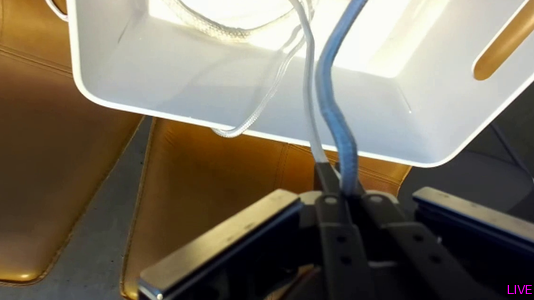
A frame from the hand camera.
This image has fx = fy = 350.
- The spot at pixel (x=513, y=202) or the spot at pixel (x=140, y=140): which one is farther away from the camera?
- the spot at pixel (x=513, y=202)
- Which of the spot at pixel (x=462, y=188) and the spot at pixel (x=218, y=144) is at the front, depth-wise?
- the spot at pixel (x=218, y=144)
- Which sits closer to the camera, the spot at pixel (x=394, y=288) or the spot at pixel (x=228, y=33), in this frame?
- the spot at pixel (x=394, y=288)
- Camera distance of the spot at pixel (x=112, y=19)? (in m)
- 0.325 m
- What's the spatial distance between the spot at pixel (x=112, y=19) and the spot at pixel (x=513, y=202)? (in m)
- 1.201 m
